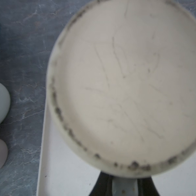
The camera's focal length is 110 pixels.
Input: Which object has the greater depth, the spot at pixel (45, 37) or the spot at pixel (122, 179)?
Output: the spot at pixel (45, 37)
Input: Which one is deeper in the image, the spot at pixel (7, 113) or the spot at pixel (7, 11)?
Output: the spot at pixel (7, 11)
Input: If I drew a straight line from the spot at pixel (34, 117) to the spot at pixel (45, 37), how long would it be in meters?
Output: 0.16m
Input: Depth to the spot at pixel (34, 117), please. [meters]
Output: 0.24m
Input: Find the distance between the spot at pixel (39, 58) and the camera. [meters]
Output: 0.27m
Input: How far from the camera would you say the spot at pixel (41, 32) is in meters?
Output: 0.28m
